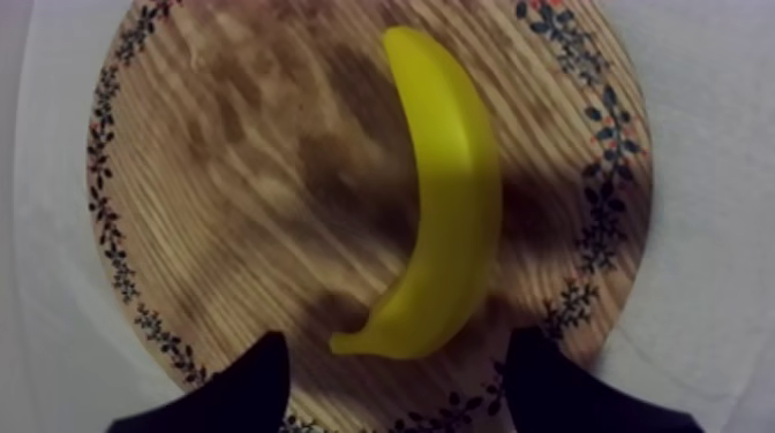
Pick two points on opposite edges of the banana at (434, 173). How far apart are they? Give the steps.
True span ≈ 14.0 cm
Edges: (402, 358), (455, 59)
Span in the image = √((455 - 402)² + (358 - 59)²) = 304 px
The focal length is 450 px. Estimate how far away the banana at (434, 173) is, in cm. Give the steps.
Distance from the camera = focal length × true span / span in the image = 450 × 14.0 / 304 = 20.7 cm
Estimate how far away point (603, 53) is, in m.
0.17
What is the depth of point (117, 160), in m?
0.25
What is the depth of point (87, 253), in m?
0.29
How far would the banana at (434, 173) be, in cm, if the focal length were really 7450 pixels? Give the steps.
Distance from the camera = focal length × true span / span in the image = 7450 × 14.0 / 304 = 343.1 cm
